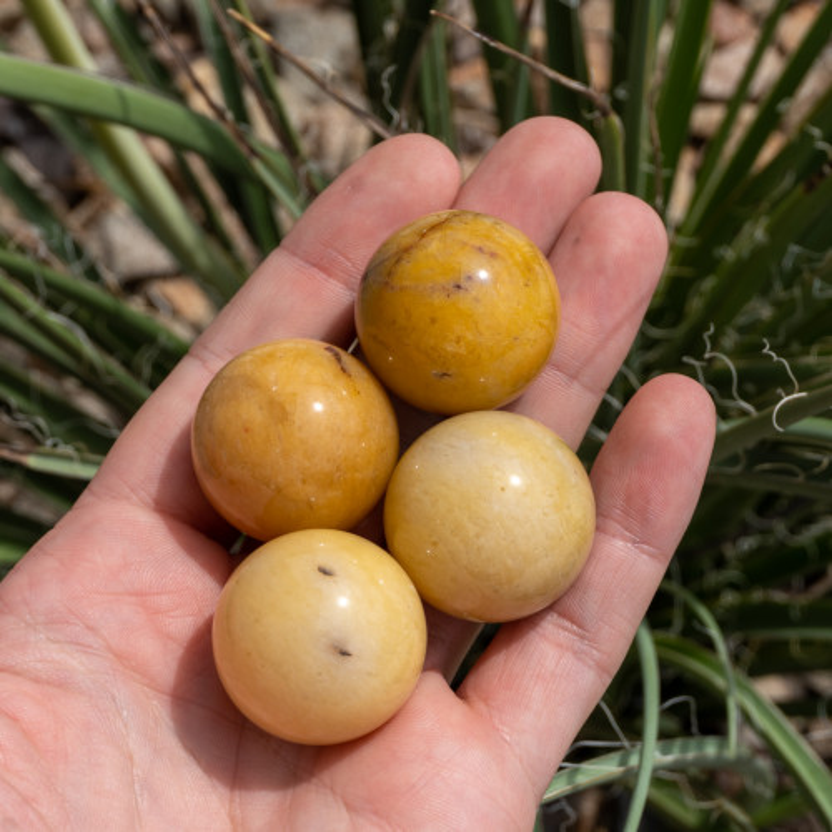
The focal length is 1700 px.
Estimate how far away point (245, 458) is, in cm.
25.7
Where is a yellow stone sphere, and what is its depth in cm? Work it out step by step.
Position in the image: (318, 636)
Edges: (298, 741), (340, 531)
Size in pixels = √((340 − 298)² + (741 − 531)²) = 214 px
Physical size ≈ 3.1 cm
Depth = focal length × physical size ÷ size in pixels = 1700 × 3.1 ÷ 214 = 24.6 cm
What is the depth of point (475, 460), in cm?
25.7
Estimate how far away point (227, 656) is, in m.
0.248
